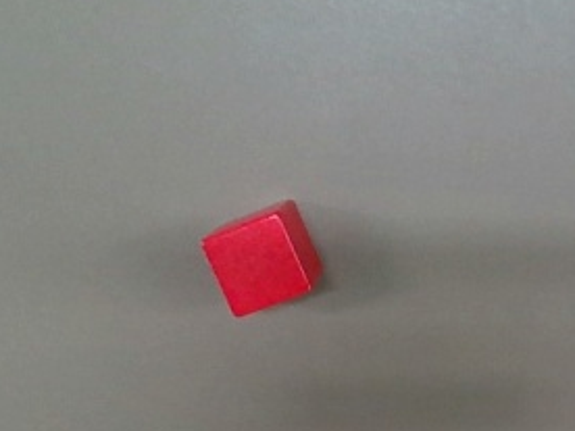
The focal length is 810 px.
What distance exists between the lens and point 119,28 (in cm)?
50.2

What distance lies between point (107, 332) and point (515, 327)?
25.9cm

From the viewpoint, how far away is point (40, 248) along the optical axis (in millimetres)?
531

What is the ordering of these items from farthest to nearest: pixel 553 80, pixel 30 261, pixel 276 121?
1. pixel 30 261
2. pixel 276 121
3. pixel 553 80

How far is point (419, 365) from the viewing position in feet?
1.650

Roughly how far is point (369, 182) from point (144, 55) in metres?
0.148

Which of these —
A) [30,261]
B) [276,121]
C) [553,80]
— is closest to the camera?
[553,80]

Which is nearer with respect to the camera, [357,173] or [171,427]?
[357,173]

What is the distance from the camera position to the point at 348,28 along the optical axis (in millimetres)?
480

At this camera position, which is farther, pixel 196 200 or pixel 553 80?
pixel 196 200

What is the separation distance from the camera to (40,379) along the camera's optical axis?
0.546m

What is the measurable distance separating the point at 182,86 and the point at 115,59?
40mm

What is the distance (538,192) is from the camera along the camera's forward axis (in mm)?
475

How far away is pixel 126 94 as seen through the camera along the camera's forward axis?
50.7 centimetres

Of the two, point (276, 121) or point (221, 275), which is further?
point (276, 121)

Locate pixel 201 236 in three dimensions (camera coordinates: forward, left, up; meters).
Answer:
(0.514, 0.051, -0.014)

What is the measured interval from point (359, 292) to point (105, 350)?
0.550 feet

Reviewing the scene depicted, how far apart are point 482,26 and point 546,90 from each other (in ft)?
0.172

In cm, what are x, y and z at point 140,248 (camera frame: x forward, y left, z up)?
(52.1, 8.8, -2.2)

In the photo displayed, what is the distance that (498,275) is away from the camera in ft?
1.595

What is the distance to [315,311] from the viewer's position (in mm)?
509

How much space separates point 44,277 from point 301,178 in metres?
0.173

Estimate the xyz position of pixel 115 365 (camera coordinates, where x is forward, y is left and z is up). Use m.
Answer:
(0.537, 0.109, -0.097)
